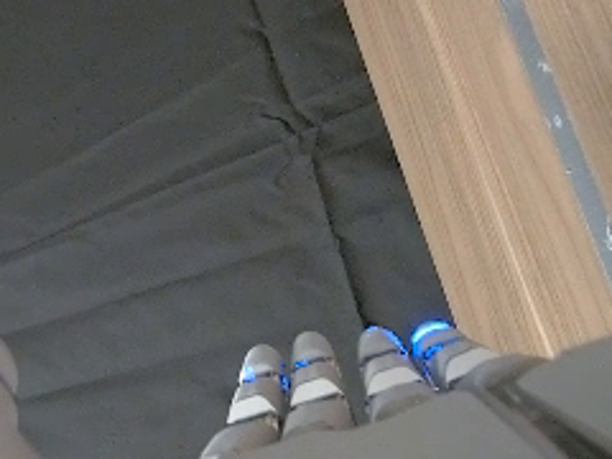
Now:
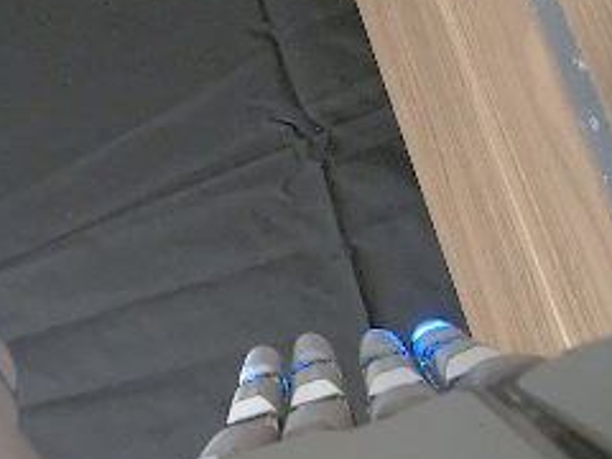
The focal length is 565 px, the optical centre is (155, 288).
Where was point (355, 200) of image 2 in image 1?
[344, 193]
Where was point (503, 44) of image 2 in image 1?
[478, 47]
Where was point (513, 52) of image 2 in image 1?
[487, 54]
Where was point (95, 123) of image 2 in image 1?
[90, 120]
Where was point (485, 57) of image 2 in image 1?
[462, 58]
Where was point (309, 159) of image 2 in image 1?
[299, 153]
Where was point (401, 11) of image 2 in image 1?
[385, 12]
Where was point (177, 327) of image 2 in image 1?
[172, 319]
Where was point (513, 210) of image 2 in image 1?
[490, 203]
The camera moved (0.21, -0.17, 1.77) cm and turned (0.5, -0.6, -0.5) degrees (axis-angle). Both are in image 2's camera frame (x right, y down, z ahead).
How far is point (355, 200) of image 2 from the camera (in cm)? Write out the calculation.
Match in image 1: (344, 193)
Lens distortion: small, but non-square pixels can throw off triangulation
Depth by eye ≈ 60.1 cm
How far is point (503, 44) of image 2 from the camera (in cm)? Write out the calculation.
Match in image 1: (478, 47)
Lens distortion: small, but non-square pixels can throw off triangulation
Depth by eye ≈ 28.3 cm
